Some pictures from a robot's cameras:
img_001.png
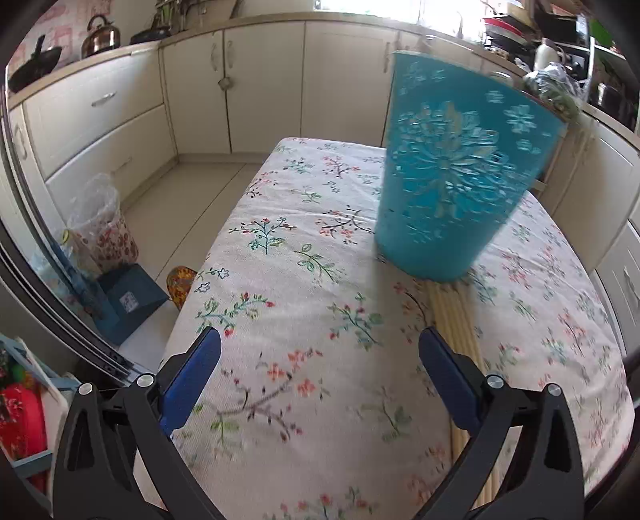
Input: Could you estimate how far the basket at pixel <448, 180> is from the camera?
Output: 5.0 in
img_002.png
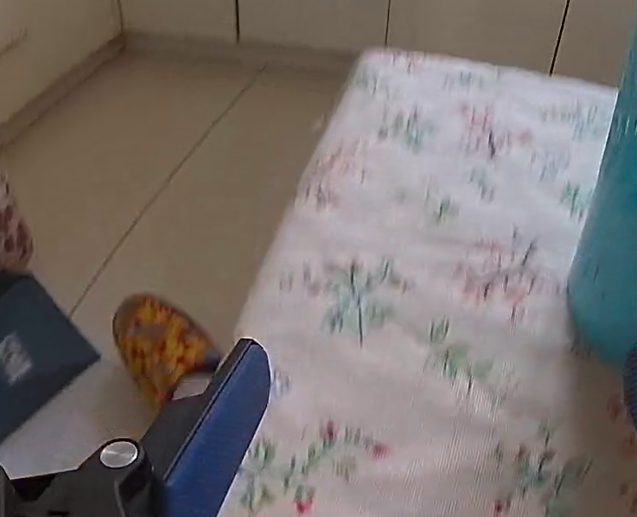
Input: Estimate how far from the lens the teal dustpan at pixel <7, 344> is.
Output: 28.5 in
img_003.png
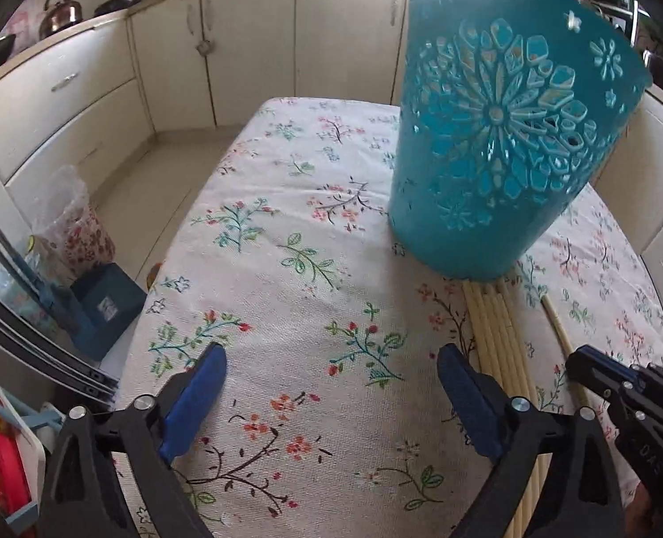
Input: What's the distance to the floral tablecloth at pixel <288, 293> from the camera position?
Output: 5.5 in
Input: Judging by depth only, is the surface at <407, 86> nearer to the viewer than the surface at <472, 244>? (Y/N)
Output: Y
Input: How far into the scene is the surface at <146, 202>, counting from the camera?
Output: 33.0 in
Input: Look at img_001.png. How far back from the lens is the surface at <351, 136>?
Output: 39.7 in
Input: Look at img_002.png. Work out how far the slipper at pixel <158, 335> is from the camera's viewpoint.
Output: 23.2 in
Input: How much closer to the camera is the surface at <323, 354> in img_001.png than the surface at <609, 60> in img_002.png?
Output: 32.0 in
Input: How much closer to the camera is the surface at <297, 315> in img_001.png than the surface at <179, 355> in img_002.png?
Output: 16.0 in
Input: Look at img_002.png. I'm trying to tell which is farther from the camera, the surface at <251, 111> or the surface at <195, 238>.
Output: the surface at <251, 111>
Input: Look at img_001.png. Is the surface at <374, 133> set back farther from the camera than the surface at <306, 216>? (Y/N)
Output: Y
